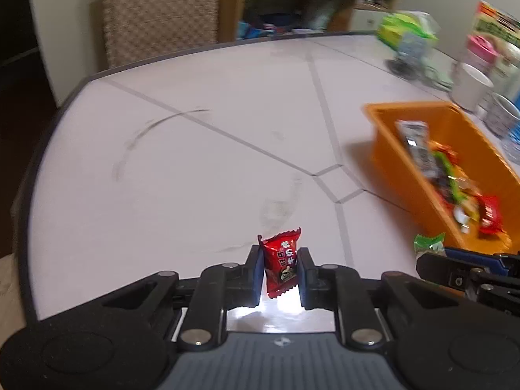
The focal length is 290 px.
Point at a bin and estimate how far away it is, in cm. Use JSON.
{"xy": [387, 153], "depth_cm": 34.0}
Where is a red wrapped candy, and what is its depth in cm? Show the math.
Pixel: (280, 263)
Endpoints: (279, 233), (288, 289)
Span in pixels = √((288 - 279)² + (289 - 233)²) = 57 px
Actual span ≈ 3.0 cm
Depth = focal length × actual span / span in pixels = 290 × 3.0 / 57 = 15.3 cm
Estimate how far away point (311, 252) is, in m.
0.28
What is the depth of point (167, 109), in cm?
38.1
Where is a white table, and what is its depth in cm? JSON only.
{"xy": [191, 168], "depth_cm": 32.4}
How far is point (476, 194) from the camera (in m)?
0.36
